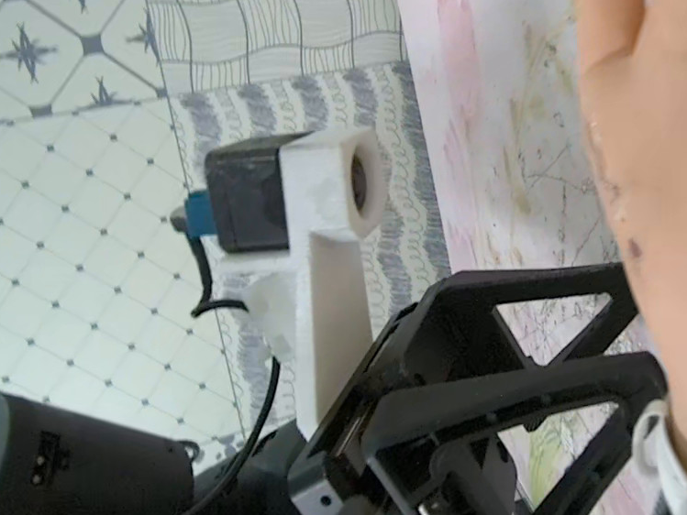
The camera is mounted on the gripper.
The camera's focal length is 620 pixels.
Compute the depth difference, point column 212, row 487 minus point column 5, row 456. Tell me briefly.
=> Point column 212, row 487 is 4.3 centimeters farther back.
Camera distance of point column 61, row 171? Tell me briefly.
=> It's about 73.6 centimeters away.
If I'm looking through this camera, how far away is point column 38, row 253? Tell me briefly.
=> About 74.9 centimeters.
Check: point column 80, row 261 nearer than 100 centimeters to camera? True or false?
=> True.
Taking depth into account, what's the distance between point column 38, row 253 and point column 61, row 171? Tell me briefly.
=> Just about 8.0 centimeters.
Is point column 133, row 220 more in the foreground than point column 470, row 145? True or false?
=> False.
